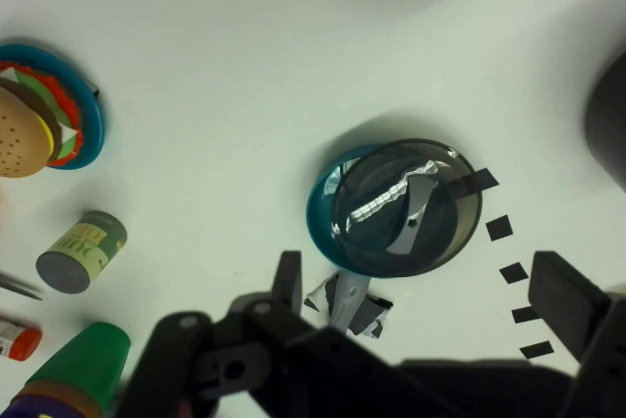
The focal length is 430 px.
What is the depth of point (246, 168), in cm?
34.0
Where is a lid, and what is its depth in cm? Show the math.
Pixel: (408, 196)
Opposite edges: (333, 233), (475, 184)
Apparent size = √((475 − 333)² + (233 − 184)²) = 150 px
Physical size ≈ 10.7 cm
Distance = focal length × physical size ÷ apparent size = 430 × 10.7 ÷ 150 = 30.7 cm
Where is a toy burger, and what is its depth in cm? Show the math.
Pixel: (29, 108)
Opposite edges: (31, 46), (31, 174)
Apparent size = 174 − 46 = 128 px
Physical size ≈ 9.1 cm
Distance = focal length × physical size ÷ apparent size = 430 × 9.1 ÷ 128 = 30.6 cm
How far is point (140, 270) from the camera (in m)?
0.414
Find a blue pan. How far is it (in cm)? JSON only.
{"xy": [26, 56], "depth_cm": 30.3}
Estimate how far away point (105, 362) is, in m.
0.425
